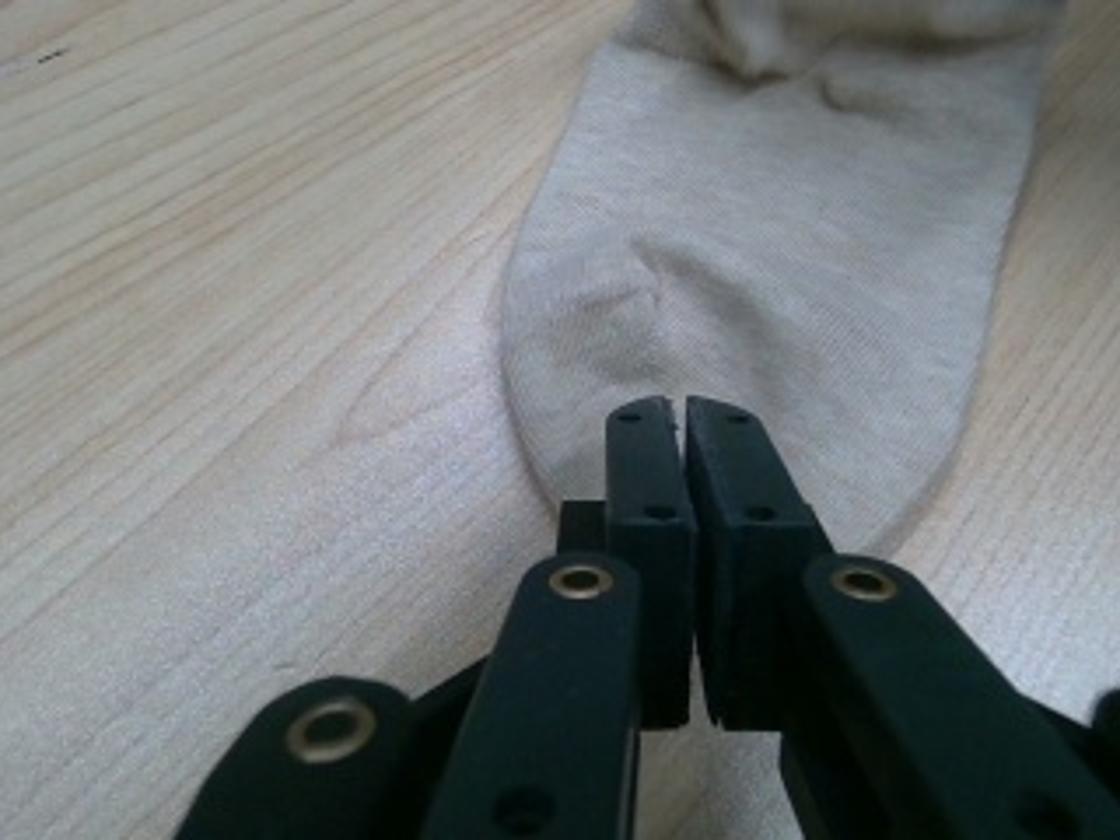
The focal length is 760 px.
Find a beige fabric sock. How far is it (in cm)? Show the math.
Position in the image: (757, 250)
Edges: (540, 195), (988, 290)
Apparent span = √((988 - 540)² + (290 - 195)²) = 458 px
Physical span ≈ 8.4 cm
Depth = focal length · physical span / apparent span = 760 · 8.4 / 458 = 13.9 cm
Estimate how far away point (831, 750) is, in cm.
6.5
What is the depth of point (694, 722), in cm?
10.2
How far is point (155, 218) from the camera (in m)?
0.136
